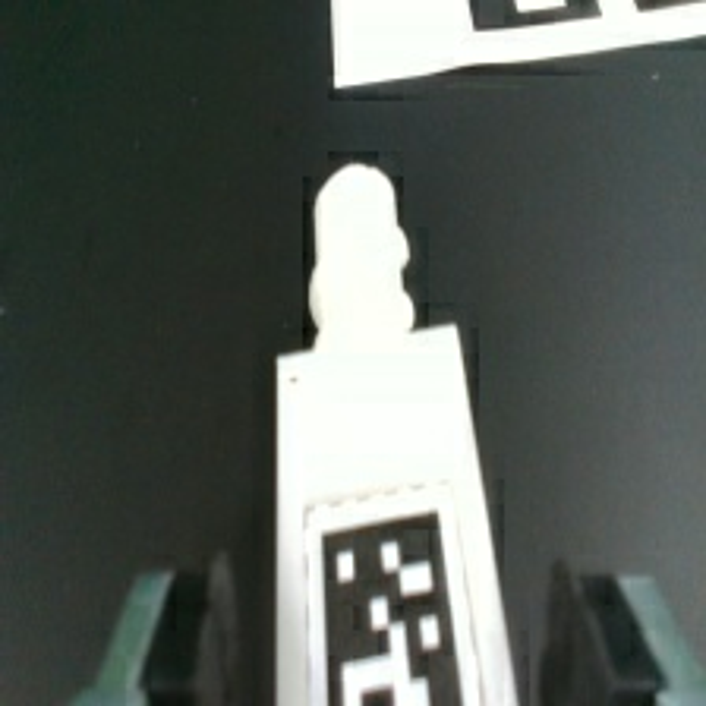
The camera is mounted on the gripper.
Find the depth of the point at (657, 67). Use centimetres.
About 17.3 cm.

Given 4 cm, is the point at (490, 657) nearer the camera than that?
no

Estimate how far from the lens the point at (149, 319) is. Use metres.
0.145 m or so.

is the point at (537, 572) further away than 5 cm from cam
yes

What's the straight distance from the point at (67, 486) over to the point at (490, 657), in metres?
0.106 m

